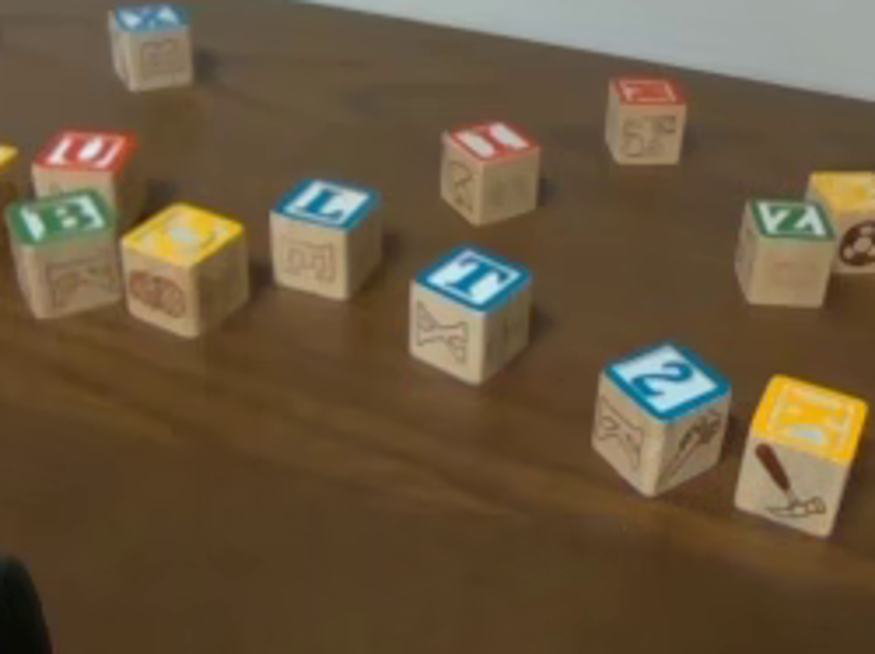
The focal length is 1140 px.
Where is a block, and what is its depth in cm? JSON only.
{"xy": [663, 393], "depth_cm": 33.7}
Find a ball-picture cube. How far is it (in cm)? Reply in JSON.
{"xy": [327, 229], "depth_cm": 39.3}
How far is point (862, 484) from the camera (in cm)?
35.7
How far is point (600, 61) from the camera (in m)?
0.62
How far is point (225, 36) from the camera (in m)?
0.59
